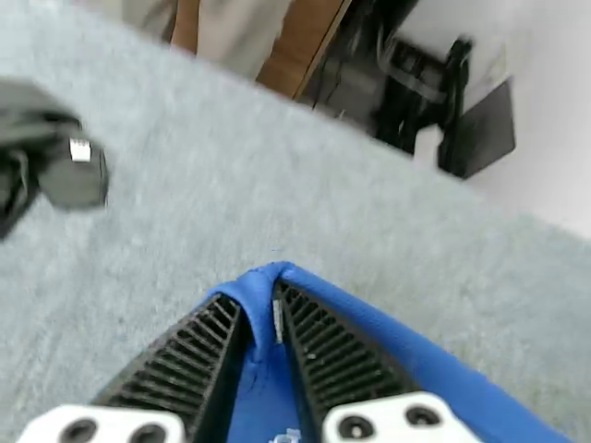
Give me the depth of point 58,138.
38.1 centimetres.
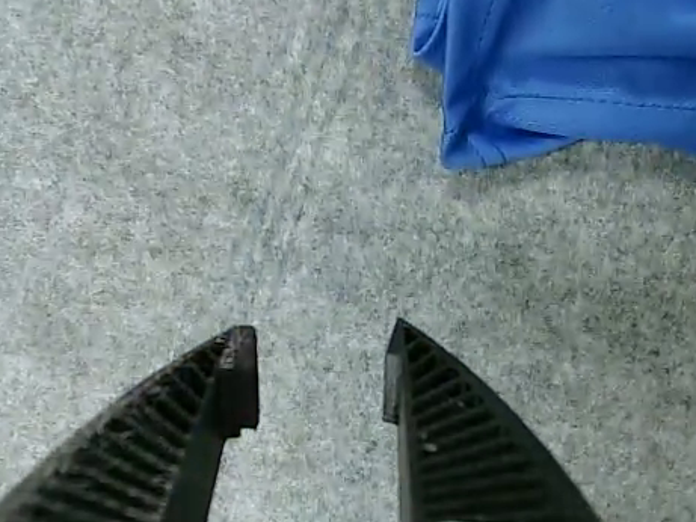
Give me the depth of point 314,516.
22.7 centimetres.
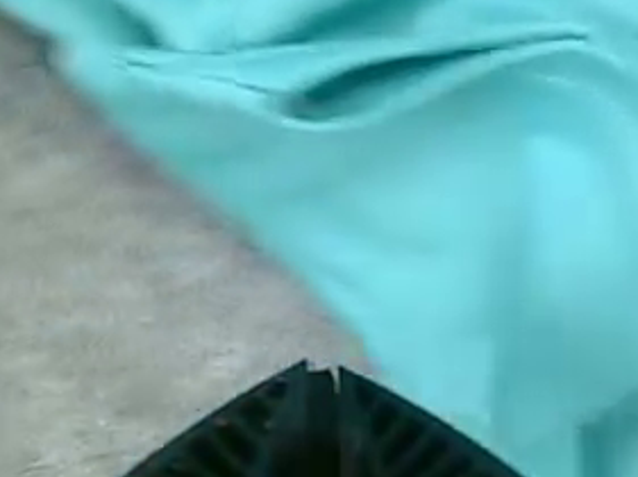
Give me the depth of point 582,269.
20.4 centimetres.
